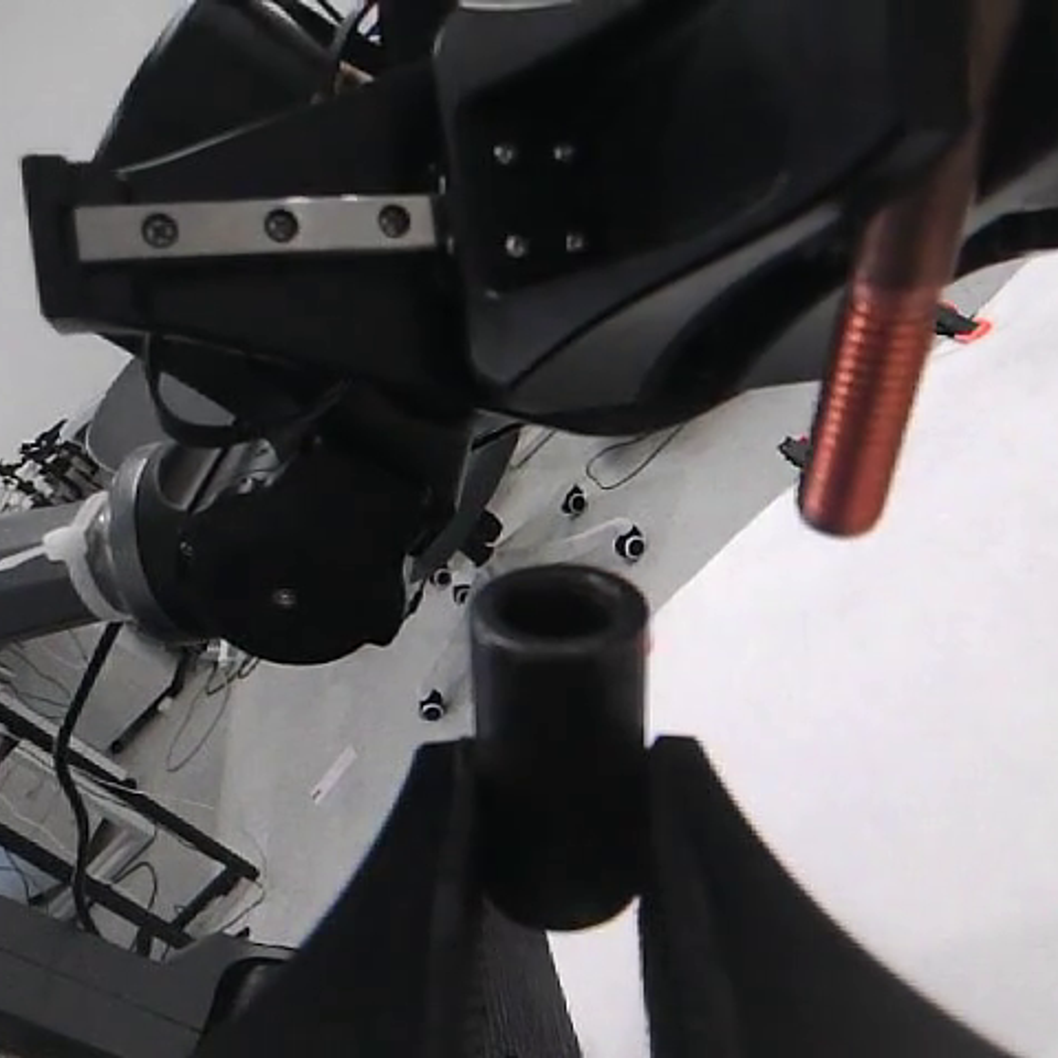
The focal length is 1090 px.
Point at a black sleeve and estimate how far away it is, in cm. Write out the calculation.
Pixel: (558, 730)
Edges: (559, 565), (559, 931)
Span in pixels = 931 - 565 = 366 px
Actual span ≈ 3.5 cm
Distance from the camera = focal length × actual span / span in pixels = 1090 × 3.5 / 366 = 10.4 cm
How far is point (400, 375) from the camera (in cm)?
15.5
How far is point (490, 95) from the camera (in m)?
0.124
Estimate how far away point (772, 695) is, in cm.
58.4
